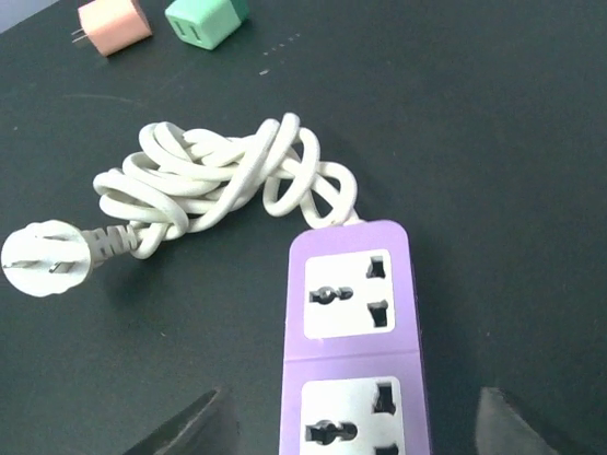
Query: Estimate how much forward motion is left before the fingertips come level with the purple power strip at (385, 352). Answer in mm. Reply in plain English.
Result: Ignoring sideways offset, the purple power strip at (385, 352) is ahead of the fingertips along the approach axis by 50 millimeters.
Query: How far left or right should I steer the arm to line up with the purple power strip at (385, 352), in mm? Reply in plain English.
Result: Taken left-right from the claw, the purple power strip at (385, 352) is located 10 millimeters to the right.
